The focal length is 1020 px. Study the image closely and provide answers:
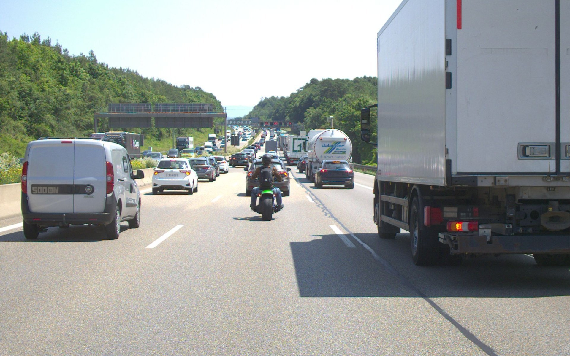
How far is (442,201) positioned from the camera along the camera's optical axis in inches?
537

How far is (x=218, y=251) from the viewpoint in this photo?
1659 cm

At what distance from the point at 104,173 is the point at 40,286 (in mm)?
6162

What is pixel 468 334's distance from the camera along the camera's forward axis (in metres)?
9.03

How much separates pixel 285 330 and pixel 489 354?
1.93 metres

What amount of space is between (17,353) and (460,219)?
5.29 m

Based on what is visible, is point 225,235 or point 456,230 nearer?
point 456,230

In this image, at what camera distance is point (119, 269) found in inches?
549

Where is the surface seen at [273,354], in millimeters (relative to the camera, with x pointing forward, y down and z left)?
(7889, 1385, 77)

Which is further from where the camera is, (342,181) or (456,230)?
(342,181)

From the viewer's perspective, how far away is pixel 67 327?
358 inches

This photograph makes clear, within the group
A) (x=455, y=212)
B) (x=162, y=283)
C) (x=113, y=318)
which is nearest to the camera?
(x=113, y=318)

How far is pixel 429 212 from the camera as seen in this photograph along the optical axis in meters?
14.2

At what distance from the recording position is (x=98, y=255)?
15.9 meters

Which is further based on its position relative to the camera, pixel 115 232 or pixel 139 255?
pixel 115 232

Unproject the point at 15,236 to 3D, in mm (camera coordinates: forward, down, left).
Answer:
(19236, 1177, 5065)

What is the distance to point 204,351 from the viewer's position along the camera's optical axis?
802 centimetres

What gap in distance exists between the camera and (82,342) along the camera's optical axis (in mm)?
8363

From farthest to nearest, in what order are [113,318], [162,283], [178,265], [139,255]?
1. [139,255]
2. [178,265]
3. [162,283]
4. [113,318]

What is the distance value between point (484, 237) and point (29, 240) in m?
9.65

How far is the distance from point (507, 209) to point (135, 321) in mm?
5342

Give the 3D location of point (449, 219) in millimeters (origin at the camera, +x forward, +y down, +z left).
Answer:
(13204, 587, -2158)

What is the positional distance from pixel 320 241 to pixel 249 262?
4.21 m
